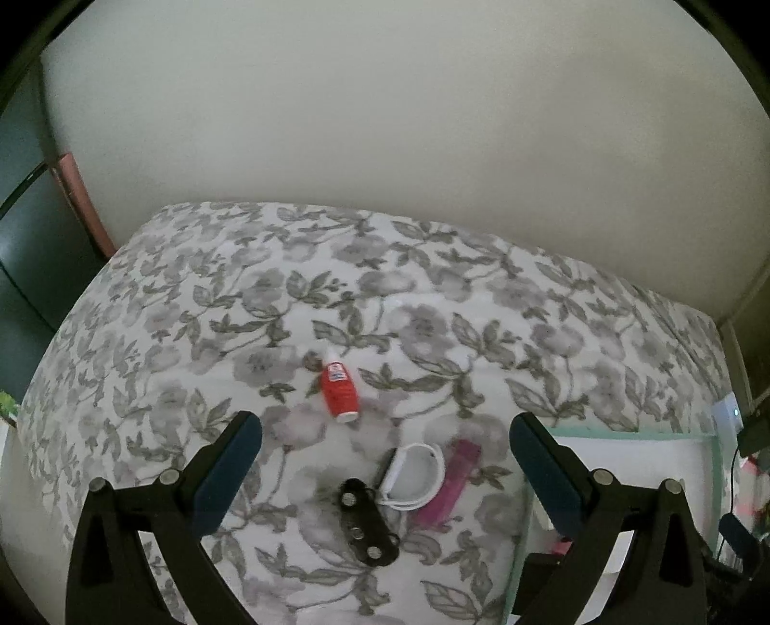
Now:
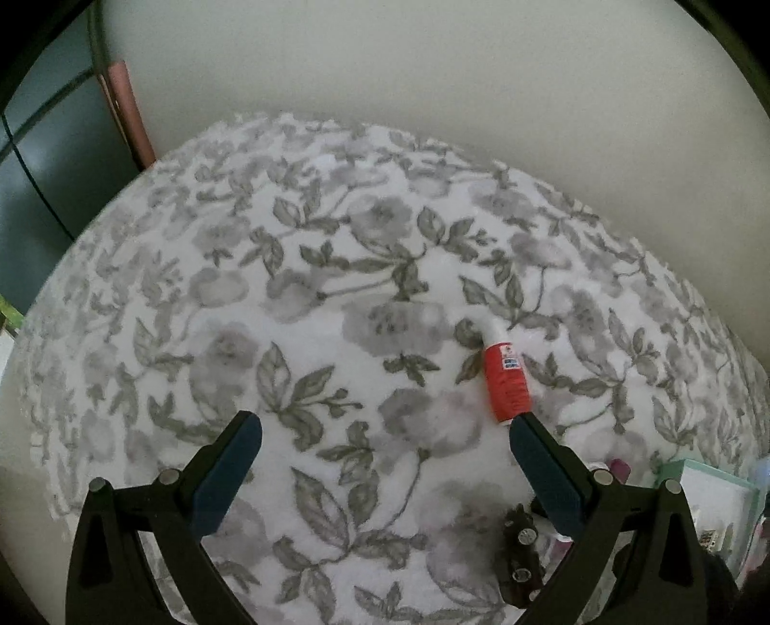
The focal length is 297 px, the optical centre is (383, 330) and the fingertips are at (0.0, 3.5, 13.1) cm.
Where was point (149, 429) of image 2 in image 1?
[128, 458]
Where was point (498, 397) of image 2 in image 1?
[329, 402]
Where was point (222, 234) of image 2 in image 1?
[162, 319]
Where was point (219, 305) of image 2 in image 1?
[163, 369]
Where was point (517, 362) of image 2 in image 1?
[343, 375]
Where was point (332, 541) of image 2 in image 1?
[237, 513]
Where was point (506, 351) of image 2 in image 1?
[333, 369]
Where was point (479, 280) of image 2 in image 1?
[327, 319]
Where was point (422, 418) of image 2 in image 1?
[284, 424]
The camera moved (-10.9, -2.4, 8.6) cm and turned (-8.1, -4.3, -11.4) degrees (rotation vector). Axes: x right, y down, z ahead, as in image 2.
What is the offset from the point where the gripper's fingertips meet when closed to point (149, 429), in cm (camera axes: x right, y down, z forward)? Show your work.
Same point in image 1: (128, 458)
Lens distortion: too large to triangulate
Depth by eye ≈ 17.3 cm
Right of the camera ≈ -18.8 cm
Down from the camera ≈ 7.9 cm
Offset = (right, down, depth) - fingertips = (-18.8, 7.9, 17.3) - (0.0, 3.5, 13.1) = (-18.8, 4.4, 4.2) cm
Is that point where the fingertips would close? no
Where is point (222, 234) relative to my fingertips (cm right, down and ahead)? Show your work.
Same point in image 1: (162, 319)
Lens distortion: too large to triangulate
Depth by eye ≈ 26.7 cm
Right of the camera ≈ -17.0 cm
Down from the camera ≈ -10.1 cm
Offset = (right, down, depth) - fingertips = (-17.0, -10.1, 26.7) - (0.0, 3.5, 13.1) = (-17.0, -13.6, 13.6) cm
Is that point where the fingertips would close? no
